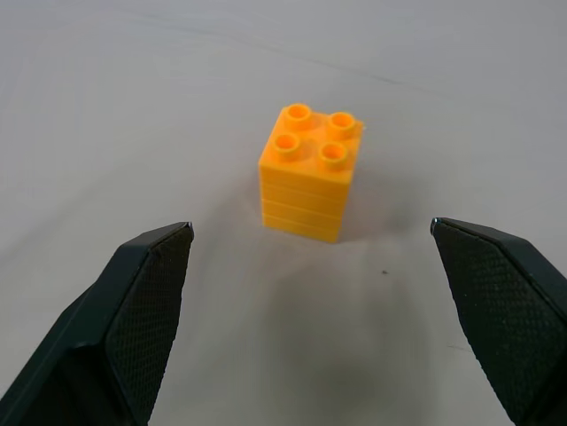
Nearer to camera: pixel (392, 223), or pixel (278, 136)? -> pixel (278, 136)
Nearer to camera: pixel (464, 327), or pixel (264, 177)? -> pixel (464, 327)
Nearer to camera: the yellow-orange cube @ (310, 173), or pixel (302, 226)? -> the yellow-orange cube @ (310, 173)
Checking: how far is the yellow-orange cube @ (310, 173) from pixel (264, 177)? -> 1.8 cm
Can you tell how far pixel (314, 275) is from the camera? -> 13.8 cm
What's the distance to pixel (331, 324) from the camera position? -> 12.5 cm
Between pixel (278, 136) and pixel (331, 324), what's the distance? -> 7.0 cm
